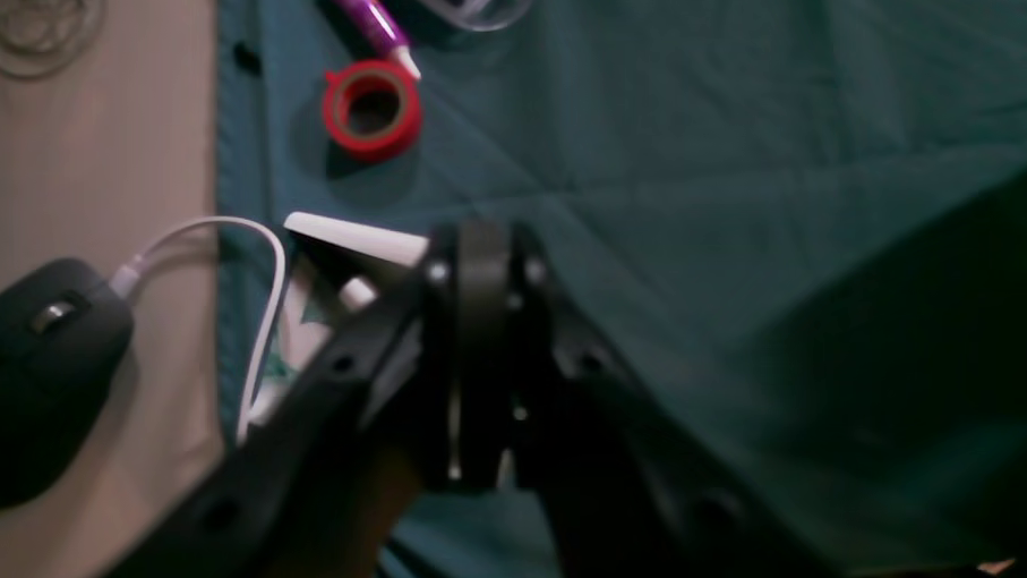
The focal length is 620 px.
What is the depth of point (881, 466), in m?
0.257
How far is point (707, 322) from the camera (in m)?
0.274
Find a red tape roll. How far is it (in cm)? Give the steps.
Pixel: (373, 86)
Opposite edges: (358, 62), (386, 159)
Span in pixels = sqrt((386 - 358)^2 + (159 - 62)^2) = 101 px
Actual span: about 5.1 cm
Depth = focal length * actual span / span in pixels = 620 * 5.1 / 101 = 31.3 cm
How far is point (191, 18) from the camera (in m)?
0.333
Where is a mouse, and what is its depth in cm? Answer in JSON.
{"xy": [0, 392], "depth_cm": 26.9}
